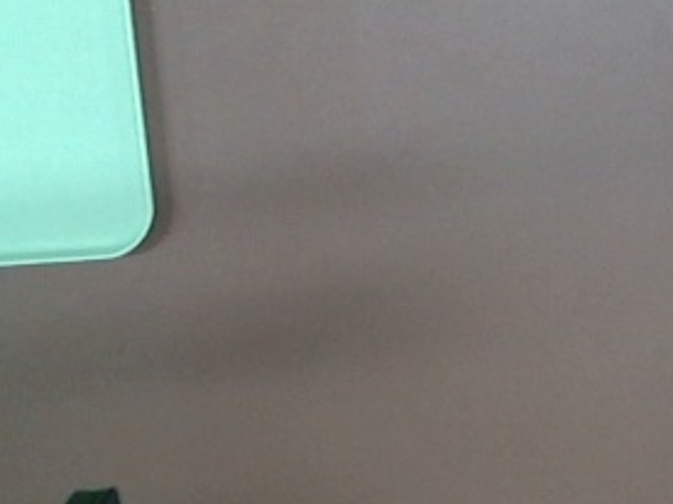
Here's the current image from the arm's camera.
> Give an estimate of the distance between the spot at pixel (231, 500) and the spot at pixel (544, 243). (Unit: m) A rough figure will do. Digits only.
0.28
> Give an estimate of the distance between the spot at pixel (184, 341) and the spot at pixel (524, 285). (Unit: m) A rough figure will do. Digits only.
0.23
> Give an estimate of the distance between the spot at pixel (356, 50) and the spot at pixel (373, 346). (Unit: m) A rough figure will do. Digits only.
0.20
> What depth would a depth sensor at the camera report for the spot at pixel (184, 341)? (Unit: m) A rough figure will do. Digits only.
0.67
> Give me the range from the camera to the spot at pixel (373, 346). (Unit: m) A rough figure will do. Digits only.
0.66
